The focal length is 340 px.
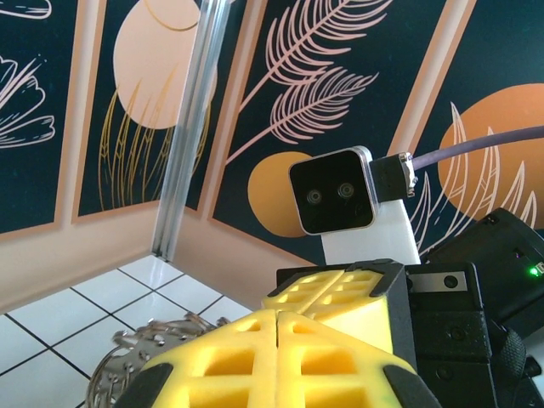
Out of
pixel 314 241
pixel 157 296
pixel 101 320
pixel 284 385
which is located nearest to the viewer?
pixel 284 385

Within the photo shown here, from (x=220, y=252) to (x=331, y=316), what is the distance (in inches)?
27.09

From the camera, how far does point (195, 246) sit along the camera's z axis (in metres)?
0.802

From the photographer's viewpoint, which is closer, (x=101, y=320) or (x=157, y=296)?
(x=101, y=320)

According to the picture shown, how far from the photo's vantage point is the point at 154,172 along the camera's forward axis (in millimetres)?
718

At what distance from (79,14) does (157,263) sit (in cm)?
47.1

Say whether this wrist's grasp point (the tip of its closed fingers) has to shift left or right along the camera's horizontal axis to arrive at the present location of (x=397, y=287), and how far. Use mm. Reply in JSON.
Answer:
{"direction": "right", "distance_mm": 47}

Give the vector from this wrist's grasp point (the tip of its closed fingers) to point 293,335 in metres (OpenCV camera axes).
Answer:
(0.004, -0.005, -0.018)

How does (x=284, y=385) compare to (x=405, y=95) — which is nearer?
(x=284, y=385)

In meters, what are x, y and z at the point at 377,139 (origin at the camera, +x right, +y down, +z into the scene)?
(0.194, -0.119, 0.606)

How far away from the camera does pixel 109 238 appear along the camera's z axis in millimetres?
667

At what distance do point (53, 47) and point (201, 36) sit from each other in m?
0.305

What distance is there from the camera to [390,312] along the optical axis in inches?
4.49

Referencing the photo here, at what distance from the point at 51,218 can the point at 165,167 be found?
26.4 cm

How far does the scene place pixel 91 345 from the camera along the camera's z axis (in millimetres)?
475

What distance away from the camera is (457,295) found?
155mm

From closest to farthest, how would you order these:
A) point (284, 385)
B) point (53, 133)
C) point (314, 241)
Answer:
point (284, 385) < point (53, 133) < point (314, 241)

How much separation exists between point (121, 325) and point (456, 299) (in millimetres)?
512

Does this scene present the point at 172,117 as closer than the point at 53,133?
No

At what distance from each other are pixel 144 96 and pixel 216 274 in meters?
0.415

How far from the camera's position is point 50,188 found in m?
0.513

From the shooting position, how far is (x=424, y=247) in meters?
0.607

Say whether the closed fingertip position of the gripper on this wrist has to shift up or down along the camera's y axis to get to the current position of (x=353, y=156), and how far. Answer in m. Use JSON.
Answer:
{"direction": "up", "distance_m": 0.059}

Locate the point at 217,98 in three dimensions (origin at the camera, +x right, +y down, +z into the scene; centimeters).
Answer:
(-11.3, -23.0, 71.6)

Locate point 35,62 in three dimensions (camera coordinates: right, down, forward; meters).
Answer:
(-0.303, -0.185, 0.428)

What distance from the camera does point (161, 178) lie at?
0.746 m

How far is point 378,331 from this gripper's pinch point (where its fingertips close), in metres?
0.038
